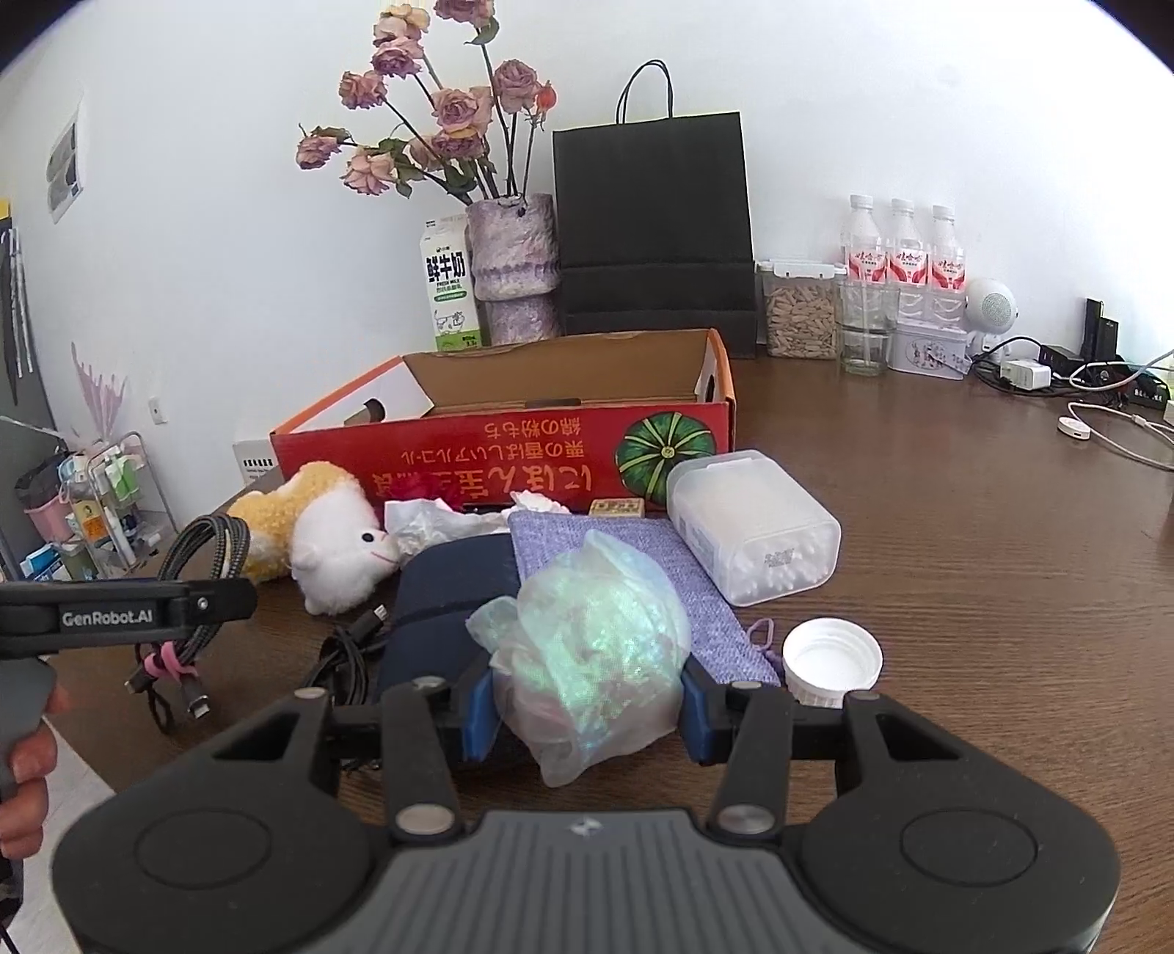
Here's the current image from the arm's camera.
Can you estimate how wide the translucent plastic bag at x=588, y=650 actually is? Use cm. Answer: Around 4.9 cm across.
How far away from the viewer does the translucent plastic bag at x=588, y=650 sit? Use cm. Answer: 11.6 cm or so.
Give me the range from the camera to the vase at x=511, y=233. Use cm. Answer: The vase at x=511, y=233 sits about 65.4 cm away.
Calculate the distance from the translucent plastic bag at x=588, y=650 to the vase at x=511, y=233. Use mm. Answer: Estimated: 693 mm.
